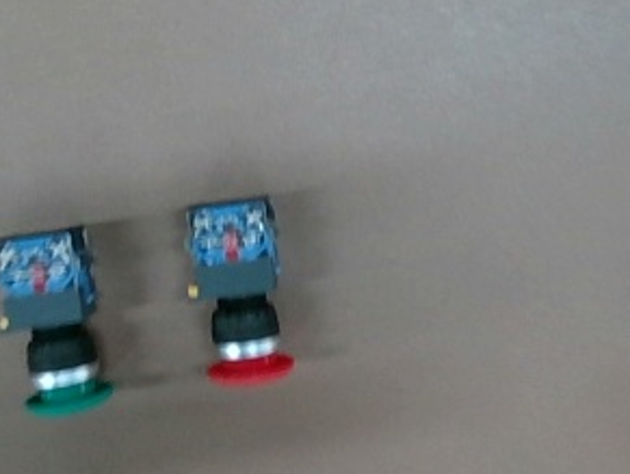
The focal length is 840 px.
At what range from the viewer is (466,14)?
14.00 inches

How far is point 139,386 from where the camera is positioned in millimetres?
387

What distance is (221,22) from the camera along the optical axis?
1.180 feet

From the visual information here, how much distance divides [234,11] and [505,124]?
12.5cm

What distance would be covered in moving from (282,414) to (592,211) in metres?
0.168

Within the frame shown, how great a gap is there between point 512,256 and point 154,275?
16.0cm

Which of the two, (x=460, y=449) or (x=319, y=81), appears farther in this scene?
(x=460, y=449)

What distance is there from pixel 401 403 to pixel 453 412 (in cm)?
2.5

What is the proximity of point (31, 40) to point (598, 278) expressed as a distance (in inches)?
10.54

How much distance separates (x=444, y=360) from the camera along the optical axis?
38.1 cm

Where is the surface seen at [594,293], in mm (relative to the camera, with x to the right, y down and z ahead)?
(126, 26, 373)

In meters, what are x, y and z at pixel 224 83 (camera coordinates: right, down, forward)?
(-0.039, -0.065, 0.364)

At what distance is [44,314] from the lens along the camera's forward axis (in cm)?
35.5

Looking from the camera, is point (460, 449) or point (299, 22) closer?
point (299, 22)

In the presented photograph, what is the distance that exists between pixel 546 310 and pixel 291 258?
118 mm

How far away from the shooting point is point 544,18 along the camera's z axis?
1.165ft

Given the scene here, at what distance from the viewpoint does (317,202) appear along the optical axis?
0.371 m

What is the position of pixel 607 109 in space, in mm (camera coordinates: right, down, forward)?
(127, -55, 360)

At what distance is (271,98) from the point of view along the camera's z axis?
0.364m

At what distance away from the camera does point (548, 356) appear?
379mm
